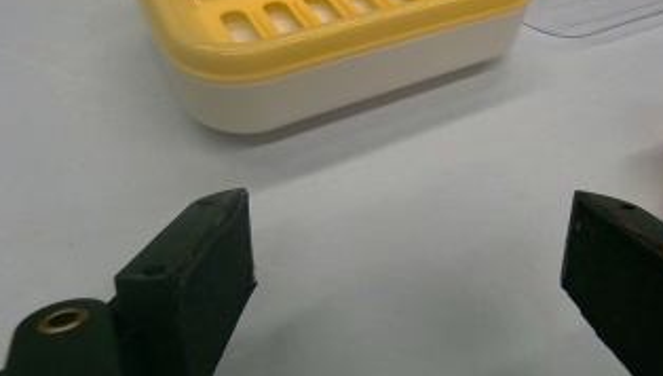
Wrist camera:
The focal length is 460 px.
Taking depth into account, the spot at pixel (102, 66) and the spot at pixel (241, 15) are 8.4 cm apart.
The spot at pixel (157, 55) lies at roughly 25.8 cm from the camera.
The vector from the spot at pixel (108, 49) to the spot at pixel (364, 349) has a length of 21.4 cm.
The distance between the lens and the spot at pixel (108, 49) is 26.1 cm.
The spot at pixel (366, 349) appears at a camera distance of 16.6 cm.
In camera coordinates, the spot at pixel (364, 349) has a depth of 16.6 cm.
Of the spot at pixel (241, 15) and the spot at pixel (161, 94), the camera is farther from the spot at pixel (241, 15).
